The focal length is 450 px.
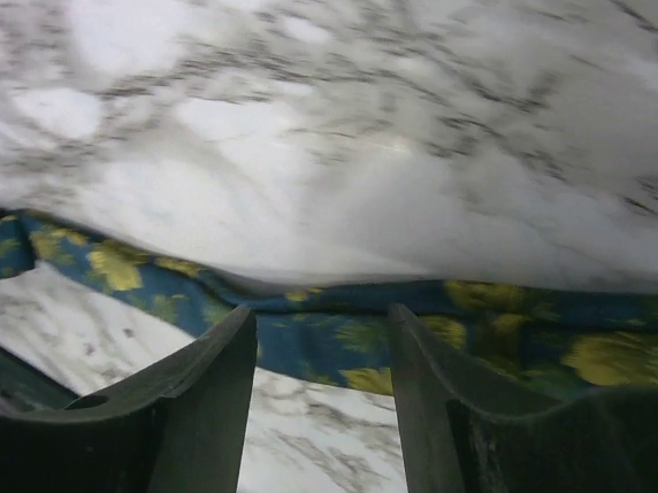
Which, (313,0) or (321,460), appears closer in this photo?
(313,0)

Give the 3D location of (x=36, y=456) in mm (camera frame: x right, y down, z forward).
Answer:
(-30, 21, 46)

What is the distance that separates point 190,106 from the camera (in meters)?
0.178

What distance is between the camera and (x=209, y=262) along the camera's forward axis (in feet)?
0.724

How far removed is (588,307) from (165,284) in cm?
18.6

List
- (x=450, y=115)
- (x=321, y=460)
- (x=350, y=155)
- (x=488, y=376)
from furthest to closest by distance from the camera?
(x=321, y=460), (x=350, y=155), (x=450, y=115), (x=488, y=376)

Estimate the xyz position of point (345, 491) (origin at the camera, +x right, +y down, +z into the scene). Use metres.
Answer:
(0.010, 0.145, 0.262)

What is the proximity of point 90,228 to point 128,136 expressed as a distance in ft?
0.281

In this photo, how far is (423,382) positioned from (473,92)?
3.13 inches

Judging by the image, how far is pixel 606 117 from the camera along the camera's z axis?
10.8cm

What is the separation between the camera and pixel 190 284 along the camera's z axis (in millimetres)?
218

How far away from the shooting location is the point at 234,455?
113 millimetres

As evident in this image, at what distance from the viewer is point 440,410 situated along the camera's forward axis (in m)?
0.069

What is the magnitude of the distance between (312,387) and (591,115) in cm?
17.3

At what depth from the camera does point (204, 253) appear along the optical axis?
21.9 centimetres

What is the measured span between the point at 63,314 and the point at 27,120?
6.77 inches

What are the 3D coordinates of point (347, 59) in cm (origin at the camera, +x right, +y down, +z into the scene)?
(0.6, -5.6, 13.5)

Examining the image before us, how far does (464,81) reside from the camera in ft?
0.398

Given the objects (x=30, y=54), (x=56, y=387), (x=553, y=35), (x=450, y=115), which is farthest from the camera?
(x=56, y=387)

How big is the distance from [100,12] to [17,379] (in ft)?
1.653

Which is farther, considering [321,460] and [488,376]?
[321,460]

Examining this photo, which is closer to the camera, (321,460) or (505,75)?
(505,75)

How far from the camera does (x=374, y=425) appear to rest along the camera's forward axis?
0.217 meters
